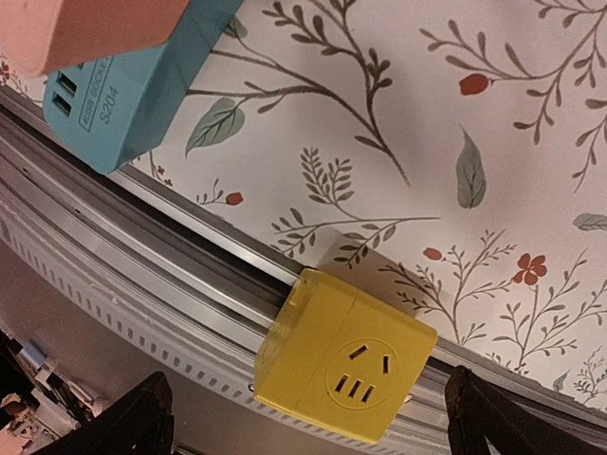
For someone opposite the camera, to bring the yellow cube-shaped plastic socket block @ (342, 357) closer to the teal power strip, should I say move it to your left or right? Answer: right
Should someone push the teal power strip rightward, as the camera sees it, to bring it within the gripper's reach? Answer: yes
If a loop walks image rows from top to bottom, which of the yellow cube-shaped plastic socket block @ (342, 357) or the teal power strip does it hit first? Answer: the teal power strip
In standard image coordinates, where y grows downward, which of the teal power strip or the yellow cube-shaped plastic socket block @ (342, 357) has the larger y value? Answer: the yellow cube-shaped plastic socket block
